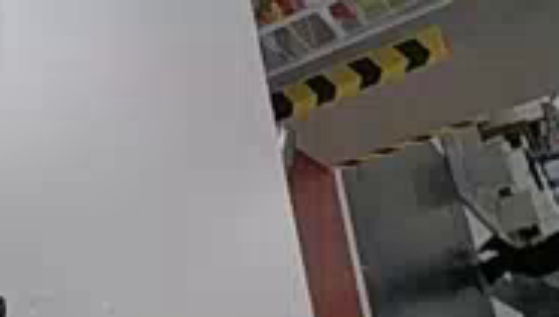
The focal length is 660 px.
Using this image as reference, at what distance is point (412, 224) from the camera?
4622mm

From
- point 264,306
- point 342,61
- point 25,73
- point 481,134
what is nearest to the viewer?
point 25,73

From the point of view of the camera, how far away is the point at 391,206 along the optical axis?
14.077ft

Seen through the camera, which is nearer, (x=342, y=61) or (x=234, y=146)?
(x=234, y=146)

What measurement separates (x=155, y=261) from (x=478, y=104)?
8.809 feet

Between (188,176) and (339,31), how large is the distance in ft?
6.67

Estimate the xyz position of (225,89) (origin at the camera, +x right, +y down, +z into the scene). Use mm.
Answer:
(-49, -62, 582)

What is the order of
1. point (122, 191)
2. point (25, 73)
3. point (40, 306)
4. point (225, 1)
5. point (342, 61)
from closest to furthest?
1. point (40, 306)
2. point (25, 73)
3. point (122, 191)
4. point (225, 1)
5. point (342, 61)

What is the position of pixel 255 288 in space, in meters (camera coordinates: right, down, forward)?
(-0.019, 0.100, 0.510)

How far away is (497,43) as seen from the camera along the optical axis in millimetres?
2465

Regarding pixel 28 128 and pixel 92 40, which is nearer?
pixel 28 128

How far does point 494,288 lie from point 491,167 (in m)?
1.28

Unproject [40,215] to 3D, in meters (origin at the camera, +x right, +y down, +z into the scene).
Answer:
(-0.122, 0.029, 0.331)

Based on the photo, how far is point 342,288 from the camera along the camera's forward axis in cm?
305.1

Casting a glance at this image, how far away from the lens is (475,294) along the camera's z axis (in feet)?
19.00

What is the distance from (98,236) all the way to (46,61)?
106mm

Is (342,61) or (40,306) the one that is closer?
(40,306)

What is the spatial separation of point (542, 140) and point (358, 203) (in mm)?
6871

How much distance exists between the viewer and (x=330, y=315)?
2819 mm

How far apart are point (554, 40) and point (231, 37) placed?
86.88 inches

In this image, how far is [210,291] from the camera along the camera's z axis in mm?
452

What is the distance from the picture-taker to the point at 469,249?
6370mm

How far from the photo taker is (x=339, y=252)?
10.414 ft
